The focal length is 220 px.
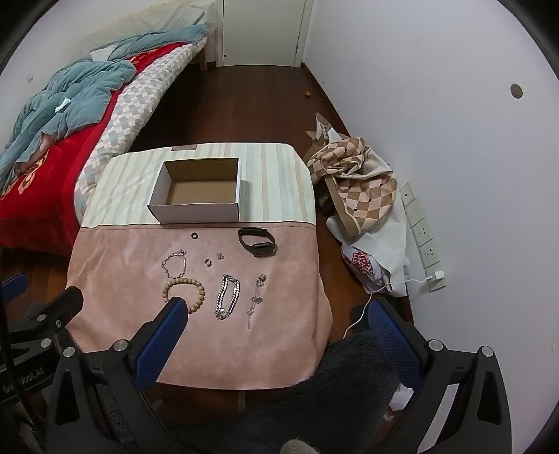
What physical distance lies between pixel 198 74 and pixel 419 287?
8.049 ft

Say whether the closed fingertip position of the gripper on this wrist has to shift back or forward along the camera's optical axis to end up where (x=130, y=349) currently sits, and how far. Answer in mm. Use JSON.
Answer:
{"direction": "back", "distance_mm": 70}

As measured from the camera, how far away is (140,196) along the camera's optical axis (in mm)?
432

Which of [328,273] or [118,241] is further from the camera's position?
[328,273]

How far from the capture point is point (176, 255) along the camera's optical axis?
38.5cm

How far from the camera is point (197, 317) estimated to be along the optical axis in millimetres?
341

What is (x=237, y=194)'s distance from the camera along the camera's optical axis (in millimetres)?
378

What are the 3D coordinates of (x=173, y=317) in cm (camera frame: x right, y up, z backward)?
(-5.0, -3.8, -8.8)

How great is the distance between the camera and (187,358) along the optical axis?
30.5 centimetres

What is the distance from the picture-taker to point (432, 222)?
2.091 ft

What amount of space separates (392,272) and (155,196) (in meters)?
0.732

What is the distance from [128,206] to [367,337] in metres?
0.582

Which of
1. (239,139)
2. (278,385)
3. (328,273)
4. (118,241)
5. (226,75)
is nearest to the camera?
(278,385)

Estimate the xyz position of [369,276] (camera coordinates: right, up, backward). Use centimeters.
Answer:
(33.0, -14.3, -72.2)

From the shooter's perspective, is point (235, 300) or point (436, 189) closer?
point (235, 300)

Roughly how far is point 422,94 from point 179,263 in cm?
95.4

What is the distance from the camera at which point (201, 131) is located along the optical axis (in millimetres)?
1189

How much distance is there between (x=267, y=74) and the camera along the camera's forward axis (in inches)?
65.87

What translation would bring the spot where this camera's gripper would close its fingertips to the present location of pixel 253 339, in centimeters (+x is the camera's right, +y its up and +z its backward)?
(-4.4, -13.8, -20.8)

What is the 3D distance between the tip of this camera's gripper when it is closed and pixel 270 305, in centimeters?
25.3

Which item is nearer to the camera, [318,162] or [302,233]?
[302,233]

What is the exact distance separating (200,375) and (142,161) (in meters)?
0.540

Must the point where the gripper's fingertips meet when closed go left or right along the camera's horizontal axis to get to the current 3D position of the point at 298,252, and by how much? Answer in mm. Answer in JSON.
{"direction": "right", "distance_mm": 39}

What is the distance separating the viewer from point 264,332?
34.5cm

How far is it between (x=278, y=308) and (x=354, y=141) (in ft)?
2.427

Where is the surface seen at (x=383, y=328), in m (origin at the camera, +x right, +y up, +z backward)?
(0.051, -0.044, -0.089)

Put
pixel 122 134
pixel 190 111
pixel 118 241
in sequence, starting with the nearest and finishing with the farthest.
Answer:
pixel 118 241, pixel 122 134, pixel 190 111
